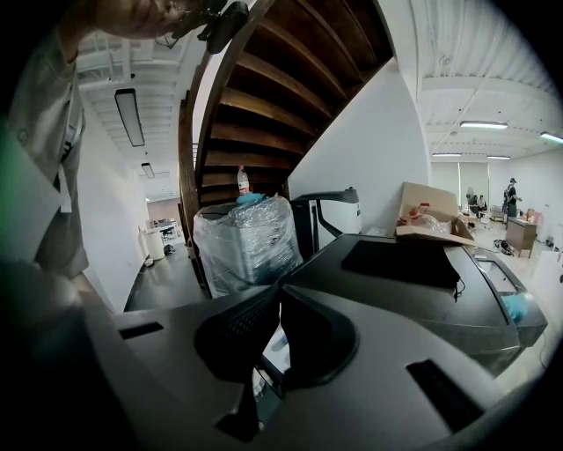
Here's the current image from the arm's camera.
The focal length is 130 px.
Camera-to-spot at (347, 195) range, in centimeters? Return JSON. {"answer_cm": 106.4}
Determine whether the spot at (354, 196) is positioned at a distance of less than 260 centimetres from the camera. Return JSON. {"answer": true}
How far does the camera sit from the spot at (183, 195), in centimeters? Return JSON. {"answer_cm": 114.6}
Which object, the spot at (263, 162) or the spot at (302, 123), has more distance to the camera? Return JSON. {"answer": "spot at (263, 162)"}
